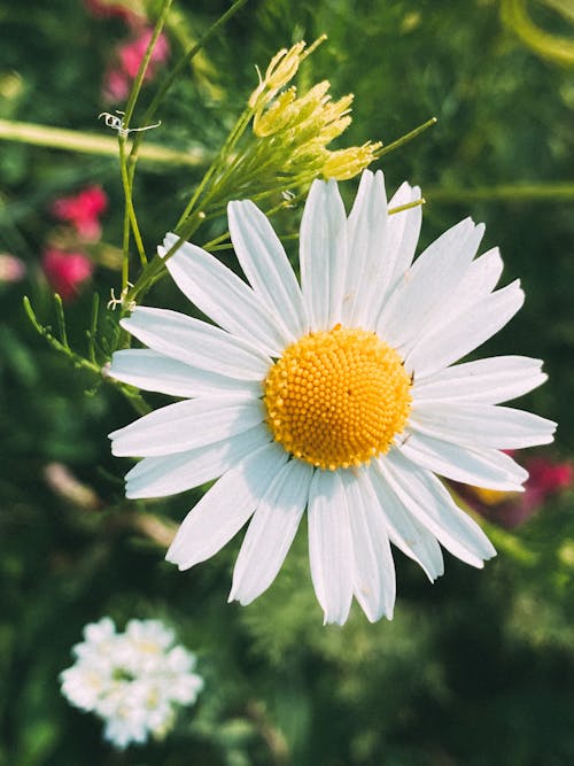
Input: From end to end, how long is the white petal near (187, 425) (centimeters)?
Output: 1.6 cm
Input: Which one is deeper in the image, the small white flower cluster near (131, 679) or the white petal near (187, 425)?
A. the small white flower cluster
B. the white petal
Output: A.
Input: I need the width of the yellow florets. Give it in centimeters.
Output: 1.5 cm
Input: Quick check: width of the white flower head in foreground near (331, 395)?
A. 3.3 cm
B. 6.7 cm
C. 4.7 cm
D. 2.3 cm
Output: C.
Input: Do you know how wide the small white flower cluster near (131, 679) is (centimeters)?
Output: 1.6 cm
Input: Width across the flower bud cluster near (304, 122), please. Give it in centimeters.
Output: 1.2 cm
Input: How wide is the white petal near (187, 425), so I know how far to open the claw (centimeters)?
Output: 0.5 cm
